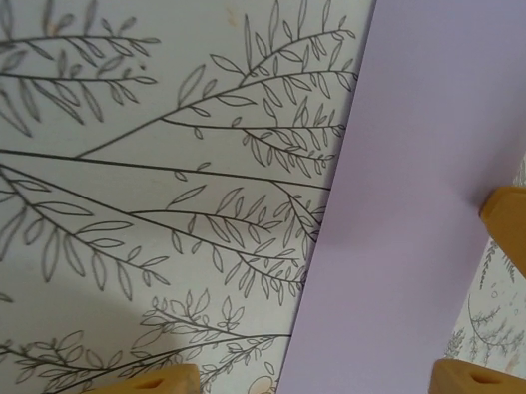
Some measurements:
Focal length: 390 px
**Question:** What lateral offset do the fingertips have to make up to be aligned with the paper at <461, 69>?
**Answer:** Right: 48 mm

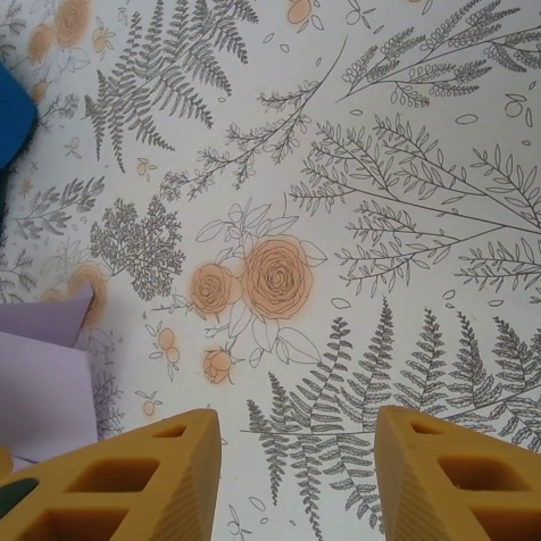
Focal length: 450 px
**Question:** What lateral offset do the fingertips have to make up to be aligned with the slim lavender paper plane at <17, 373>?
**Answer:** Left: 163 mm

